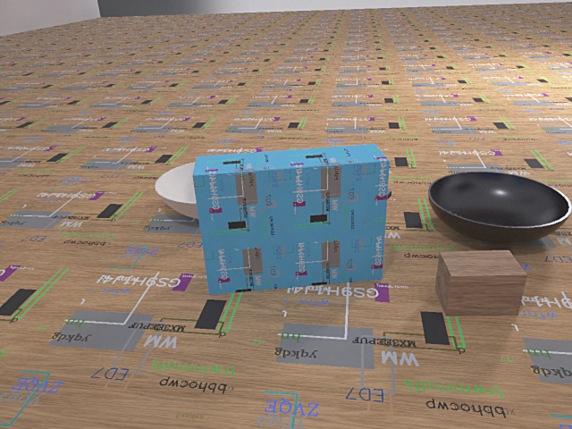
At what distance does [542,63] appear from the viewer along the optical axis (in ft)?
5.976

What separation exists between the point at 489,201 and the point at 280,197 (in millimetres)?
401

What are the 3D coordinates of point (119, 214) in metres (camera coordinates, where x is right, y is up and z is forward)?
(-0.283, 0.001, 0.806)

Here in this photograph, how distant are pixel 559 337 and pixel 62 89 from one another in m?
1.776

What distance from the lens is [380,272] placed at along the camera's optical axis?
600mm

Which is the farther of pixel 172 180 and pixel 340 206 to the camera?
pixel 172 180

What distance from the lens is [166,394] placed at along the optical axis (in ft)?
1.487

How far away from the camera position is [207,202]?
0.534 meters

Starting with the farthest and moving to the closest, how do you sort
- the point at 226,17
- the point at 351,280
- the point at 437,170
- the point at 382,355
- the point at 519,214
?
the point at 226,17, the point at 437,170, the point at 519,214, the point at 351,280, the point at 382,355

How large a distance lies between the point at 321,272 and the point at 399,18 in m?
3.543

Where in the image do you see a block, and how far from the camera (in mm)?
(479,283), 516 mm

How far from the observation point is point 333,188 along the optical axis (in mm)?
541

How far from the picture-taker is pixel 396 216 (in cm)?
75.7

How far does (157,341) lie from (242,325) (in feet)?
0.308

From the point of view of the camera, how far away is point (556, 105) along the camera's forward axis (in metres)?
1.292

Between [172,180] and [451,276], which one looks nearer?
[451,276]

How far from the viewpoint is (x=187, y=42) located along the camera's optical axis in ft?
9.359

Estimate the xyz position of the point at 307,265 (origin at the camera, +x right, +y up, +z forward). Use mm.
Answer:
(26, -63, 585)

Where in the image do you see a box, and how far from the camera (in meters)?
[292, 217], 0.553 meters
